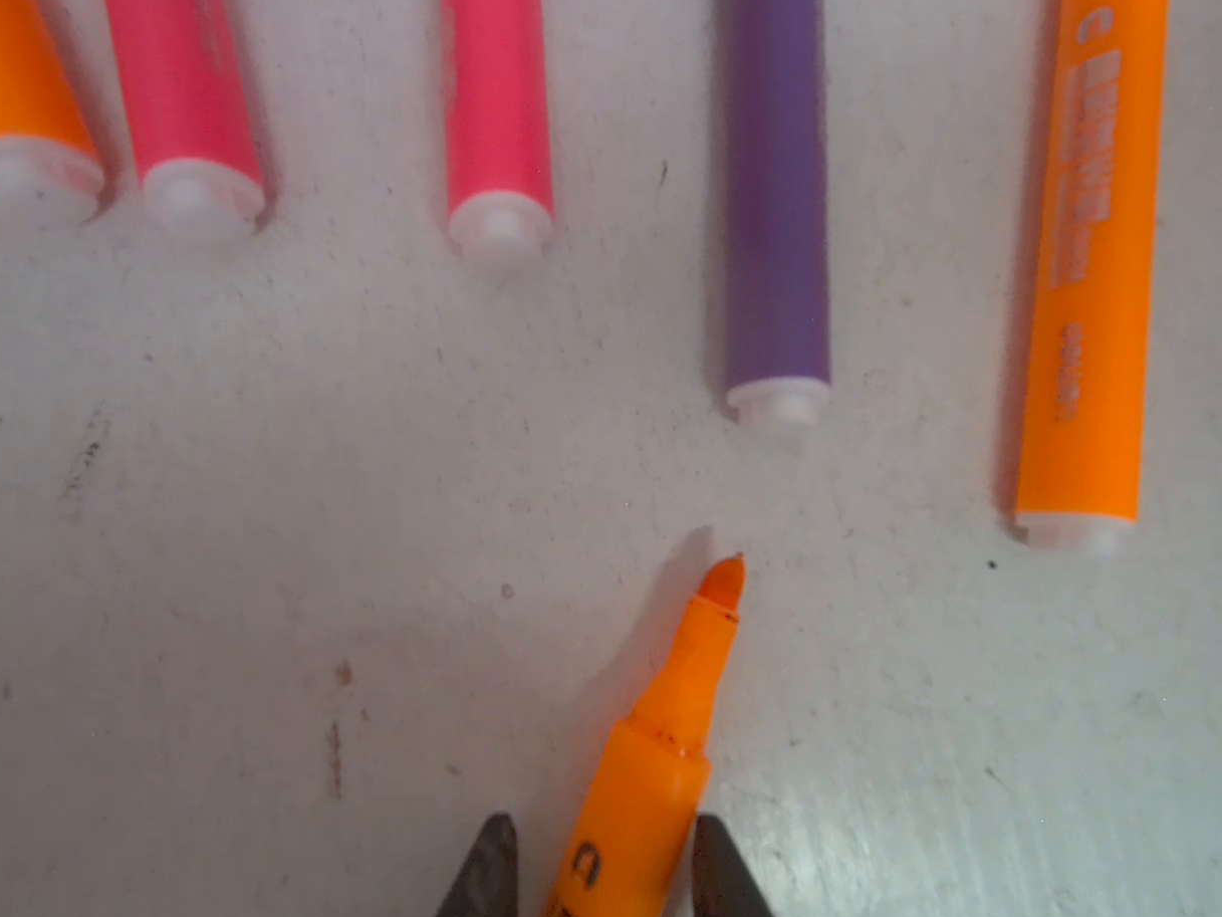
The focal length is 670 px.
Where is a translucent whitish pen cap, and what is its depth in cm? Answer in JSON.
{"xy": [37, 179], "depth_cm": 9.1}
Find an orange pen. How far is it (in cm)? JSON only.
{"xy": [1102, 167], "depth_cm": 10.6}
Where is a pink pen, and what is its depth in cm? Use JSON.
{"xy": [205, 196], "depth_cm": 9.3}
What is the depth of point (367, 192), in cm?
10.5
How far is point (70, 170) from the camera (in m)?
0.093
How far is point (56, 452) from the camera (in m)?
0.097
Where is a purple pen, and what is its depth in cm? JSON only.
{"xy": [773, 87], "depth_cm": 10.5}
